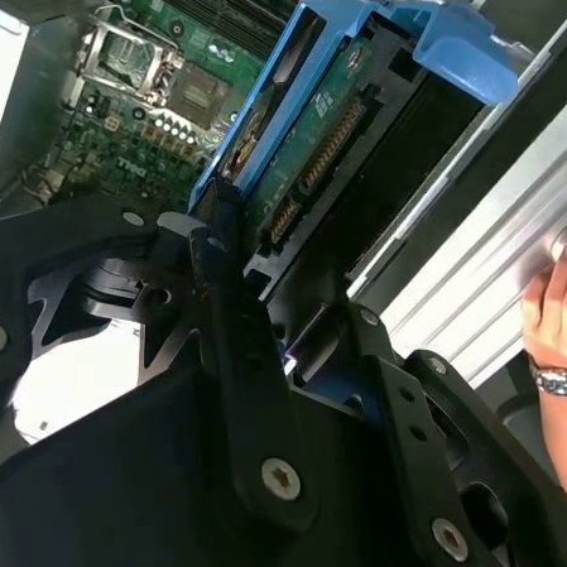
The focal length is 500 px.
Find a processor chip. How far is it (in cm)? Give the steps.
Position in the image: (200, 94)
Opposite edges: (176, 83), (220, 108)
Size in pixels = √((220 − 176)² + (108 − 83)²) = 51 px
Actual size ≈ 4.1 cm
Depth = focal length × actual size ÷ size in pixels = 500 × 4.1 ÷ 51 = 40.2 cm
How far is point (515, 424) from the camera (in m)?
0.68
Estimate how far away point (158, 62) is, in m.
0.39
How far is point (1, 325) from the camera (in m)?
0.07
